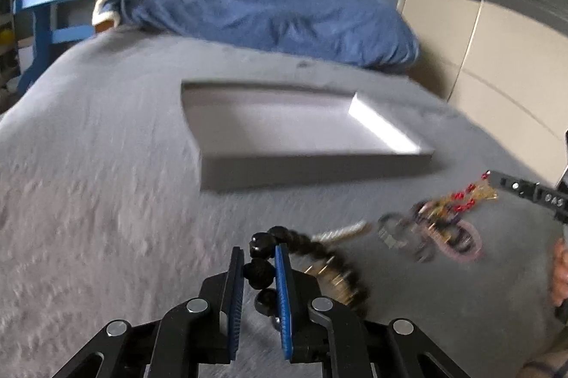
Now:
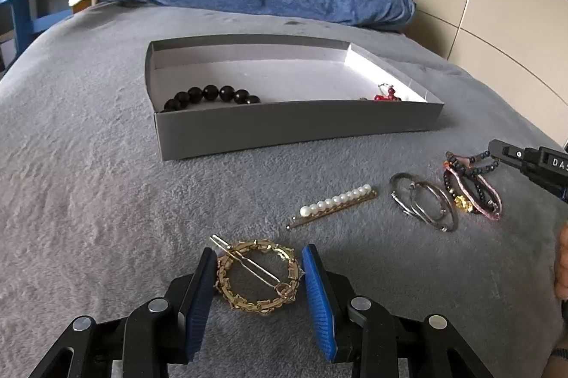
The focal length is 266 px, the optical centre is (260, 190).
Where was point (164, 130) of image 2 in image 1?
[205, 167]
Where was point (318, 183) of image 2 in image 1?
[323, 219]
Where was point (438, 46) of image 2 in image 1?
[440, 86]
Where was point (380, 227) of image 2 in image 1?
[369, 254]
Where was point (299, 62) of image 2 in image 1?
[310, 109]
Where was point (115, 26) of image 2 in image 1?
[139, 53]
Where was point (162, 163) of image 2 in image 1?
[199, 193]
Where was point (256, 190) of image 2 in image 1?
[275, 222]
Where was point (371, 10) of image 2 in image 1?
[378, 53]
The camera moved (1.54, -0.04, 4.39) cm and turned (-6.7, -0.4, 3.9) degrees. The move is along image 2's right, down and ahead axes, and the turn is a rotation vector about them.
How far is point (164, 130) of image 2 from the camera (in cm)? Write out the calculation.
Same point in image 1: (205, 167)
Lens distortion: too large to triangulate
Estimated depth ≈ 14.5 cm
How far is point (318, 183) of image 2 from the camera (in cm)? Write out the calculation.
Same point in image 1: (323, 219)
Lens distortion: small
Without the rotation = (323, 219) rotated by (6.7, 0.4, -3.9) degrees = (325, 183)
Disparity in x = 325 − 318 = 7 px, too small to triangulate
Estimated depth ≈ 16.6 cm
